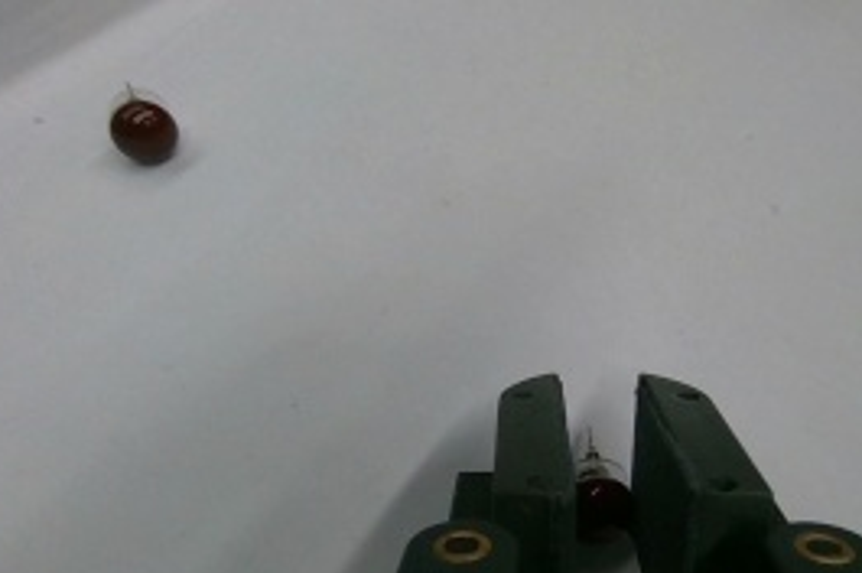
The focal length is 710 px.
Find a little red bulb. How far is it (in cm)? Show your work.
Position in the image: (141, 122)
Edge pixels: (121, 150), (162, 109)
Size in the image = √((162 − 121)² + (150 − 109)²) = 58 px
True size ≈ 1.1 cm
Depth = focal length × true size ÷ size in the image = 710 × 1.1 ÷ 58 = 13.5 cm
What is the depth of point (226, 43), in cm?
15.8
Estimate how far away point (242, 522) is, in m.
0.108
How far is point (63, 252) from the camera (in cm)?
12.7
